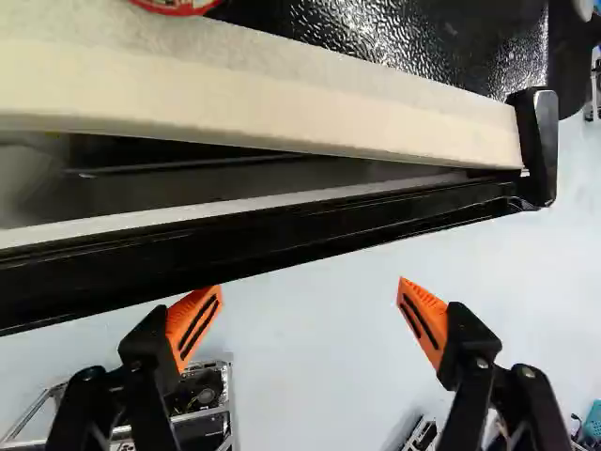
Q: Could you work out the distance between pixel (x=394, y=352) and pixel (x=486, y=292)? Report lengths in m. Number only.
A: 0.80
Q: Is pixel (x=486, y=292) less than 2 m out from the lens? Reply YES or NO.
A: YES
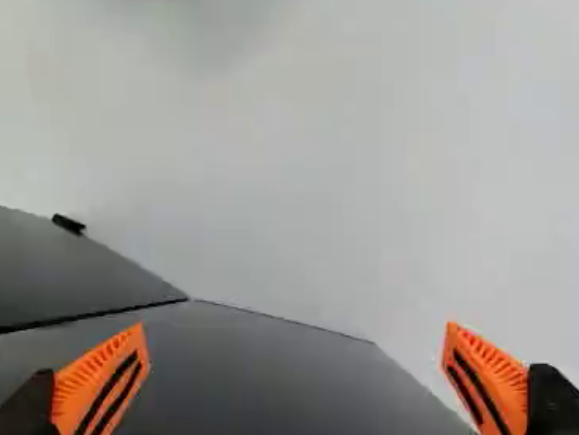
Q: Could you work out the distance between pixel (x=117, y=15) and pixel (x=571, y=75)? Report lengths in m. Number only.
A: 1.22
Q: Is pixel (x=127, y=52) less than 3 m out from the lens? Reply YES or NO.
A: YES
